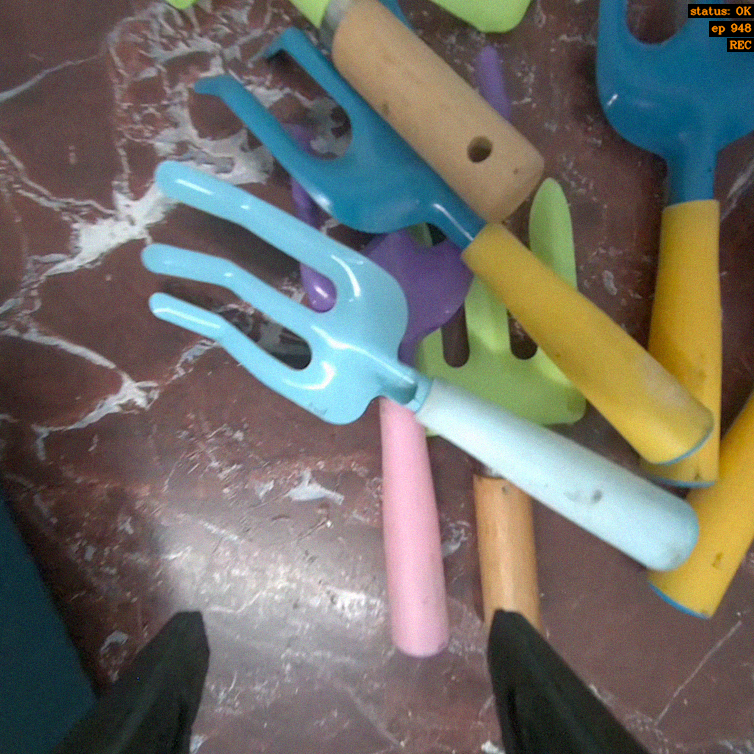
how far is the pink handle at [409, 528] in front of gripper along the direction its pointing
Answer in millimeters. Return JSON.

{"result_mm": 73}

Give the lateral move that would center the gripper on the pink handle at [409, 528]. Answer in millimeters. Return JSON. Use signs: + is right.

{"right_mm": 25}

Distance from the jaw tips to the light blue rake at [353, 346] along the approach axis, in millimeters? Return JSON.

{"result_mm": 93}

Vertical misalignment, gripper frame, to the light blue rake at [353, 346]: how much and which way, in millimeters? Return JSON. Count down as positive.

{"down_mm": -25}

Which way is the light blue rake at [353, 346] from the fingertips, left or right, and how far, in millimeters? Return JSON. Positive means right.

{"right_mm": 2}

